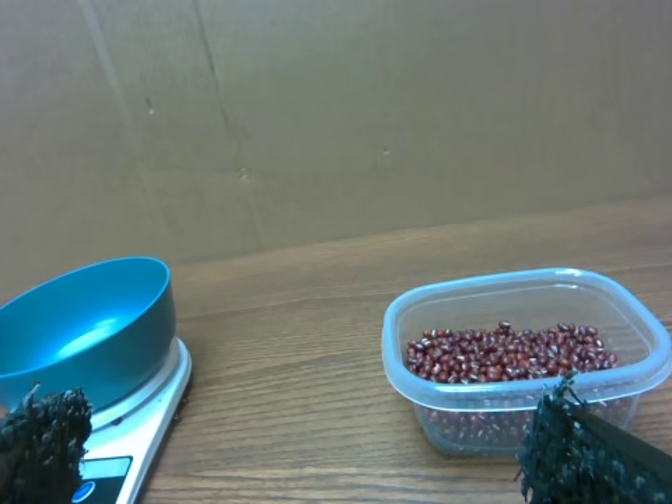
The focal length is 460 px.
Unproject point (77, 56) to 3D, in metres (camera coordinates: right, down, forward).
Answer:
(-0.323, -0.244, 0.547)

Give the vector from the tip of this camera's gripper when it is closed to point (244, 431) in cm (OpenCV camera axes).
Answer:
(-6.6, 10.5, 25.3)

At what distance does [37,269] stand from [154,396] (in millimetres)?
475

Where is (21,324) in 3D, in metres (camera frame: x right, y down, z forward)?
(-0.286, 0.066, 0.396)

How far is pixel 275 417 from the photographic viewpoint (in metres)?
0.355

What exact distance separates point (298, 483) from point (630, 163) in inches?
21.22

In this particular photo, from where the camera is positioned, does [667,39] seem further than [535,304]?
Yes

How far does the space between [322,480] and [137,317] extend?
172 millimetres

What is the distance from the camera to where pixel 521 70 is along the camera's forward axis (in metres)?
0.530

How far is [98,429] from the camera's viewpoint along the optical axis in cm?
33.8

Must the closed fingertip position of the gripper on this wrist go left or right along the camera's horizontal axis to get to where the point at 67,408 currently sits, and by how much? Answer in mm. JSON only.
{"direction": "left", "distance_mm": 47}

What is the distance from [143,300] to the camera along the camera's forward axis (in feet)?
1.415

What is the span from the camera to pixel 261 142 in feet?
1.917

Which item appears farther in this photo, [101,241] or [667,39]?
[101,241]

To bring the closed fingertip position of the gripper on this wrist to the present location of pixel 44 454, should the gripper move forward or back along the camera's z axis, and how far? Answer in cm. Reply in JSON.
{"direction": "back", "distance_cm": 1.8}

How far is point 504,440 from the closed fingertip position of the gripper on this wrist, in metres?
0.221

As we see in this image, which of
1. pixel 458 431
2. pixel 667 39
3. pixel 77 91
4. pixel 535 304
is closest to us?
pixel 458 431

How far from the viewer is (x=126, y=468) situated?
306mm

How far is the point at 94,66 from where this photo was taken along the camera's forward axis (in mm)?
551

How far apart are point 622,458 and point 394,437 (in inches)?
10.51

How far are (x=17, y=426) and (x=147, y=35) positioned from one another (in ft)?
1.872

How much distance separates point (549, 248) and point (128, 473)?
45.5 cm

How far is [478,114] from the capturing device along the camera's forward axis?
1.821ft

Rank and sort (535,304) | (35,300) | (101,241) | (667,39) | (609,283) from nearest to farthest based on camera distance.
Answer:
1. (609,283)
2. (535,304)
3. (35,300)
4. (667,39)
5. (101,241)

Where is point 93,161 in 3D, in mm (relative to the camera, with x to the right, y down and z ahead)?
(-336, -125, 609)

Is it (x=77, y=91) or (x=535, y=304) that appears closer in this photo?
(x=535, y=304)

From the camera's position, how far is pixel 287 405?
1.198 ft
